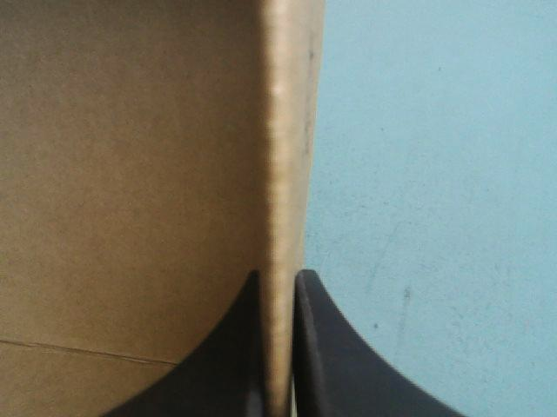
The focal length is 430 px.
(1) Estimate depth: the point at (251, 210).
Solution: 167 millimetres
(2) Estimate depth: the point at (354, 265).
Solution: 359 millimetres
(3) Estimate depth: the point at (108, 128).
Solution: 164 millimetres
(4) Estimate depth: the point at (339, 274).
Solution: 355 millimetres
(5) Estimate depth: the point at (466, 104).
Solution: 411 millimetres
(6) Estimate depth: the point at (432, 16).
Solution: 438 millimetres
